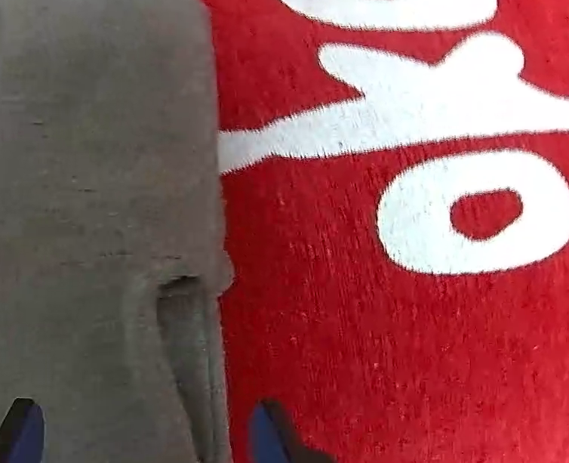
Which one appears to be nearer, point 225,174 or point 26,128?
point 26,128

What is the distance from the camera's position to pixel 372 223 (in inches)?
8.69

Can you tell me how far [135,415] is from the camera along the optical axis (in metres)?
0.157

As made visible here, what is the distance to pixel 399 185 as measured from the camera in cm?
22.4

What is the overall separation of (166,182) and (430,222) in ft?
0.418

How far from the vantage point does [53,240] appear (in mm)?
164

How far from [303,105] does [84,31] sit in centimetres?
11.2

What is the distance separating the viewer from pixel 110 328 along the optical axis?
15.9cm

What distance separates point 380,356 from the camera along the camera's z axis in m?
0.213

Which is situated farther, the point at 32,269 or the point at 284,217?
the point at 284,217

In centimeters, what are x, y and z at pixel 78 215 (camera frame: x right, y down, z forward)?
(-7.9, -0.7, 16.7)

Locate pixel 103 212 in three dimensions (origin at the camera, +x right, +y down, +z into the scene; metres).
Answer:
(-0.068, -0.008, 0.168)

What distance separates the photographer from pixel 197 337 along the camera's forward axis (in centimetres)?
17.6

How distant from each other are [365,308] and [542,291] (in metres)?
0.106

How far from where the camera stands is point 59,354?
158mm

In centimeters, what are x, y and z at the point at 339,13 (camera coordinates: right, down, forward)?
(3.8, -12.1, 24.1)

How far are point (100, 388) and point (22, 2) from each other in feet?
0.655

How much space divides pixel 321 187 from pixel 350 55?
0.250 ft

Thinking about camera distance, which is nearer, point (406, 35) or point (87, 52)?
point (87, 52)

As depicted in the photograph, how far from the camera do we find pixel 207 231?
0.172 meters

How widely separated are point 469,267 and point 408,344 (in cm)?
4.9
